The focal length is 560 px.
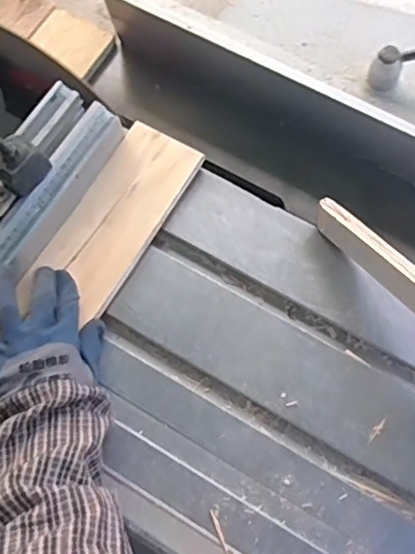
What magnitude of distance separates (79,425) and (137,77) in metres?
0.422

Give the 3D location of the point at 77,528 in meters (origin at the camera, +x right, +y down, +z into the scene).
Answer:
(-0.084, 0.165, 0.373)

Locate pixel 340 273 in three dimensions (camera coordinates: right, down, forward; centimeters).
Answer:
(14.0, -0.3, 57.4)

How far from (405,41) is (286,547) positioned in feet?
1.742

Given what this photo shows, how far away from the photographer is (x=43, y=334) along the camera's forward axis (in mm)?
517

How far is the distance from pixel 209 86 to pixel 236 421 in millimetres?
381

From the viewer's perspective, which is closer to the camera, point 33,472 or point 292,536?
point 33,472

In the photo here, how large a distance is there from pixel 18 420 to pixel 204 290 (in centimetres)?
21.8

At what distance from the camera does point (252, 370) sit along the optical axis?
55.0cm

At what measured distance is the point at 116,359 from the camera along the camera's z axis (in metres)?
0.571

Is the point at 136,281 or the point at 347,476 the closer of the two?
the point at 347,476

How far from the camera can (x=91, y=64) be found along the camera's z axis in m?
0.682

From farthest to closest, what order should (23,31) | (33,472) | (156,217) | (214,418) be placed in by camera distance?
(23,31)
(156,217)
(214,418)
(33,472)

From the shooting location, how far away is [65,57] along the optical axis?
0.698 metres

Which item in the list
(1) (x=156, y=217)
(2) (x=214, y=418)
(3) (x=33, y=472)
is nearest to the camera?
(3) (x=33, y=472)

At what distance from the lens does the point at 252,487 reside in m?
0.518

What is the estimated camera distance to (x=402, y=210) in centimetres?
59.0

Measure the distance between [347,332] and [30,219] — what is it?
33.8cm

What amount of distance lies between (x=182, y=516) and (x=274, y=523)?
84mm

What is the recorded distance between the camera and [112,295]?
0.576 metres

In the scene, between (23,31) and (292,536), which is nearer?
(292,536)

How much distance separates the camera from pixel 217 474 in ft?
1.722

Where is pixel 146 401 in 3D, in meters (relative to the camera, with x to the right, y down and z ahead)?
(-0.058, 0.123, 0.553)
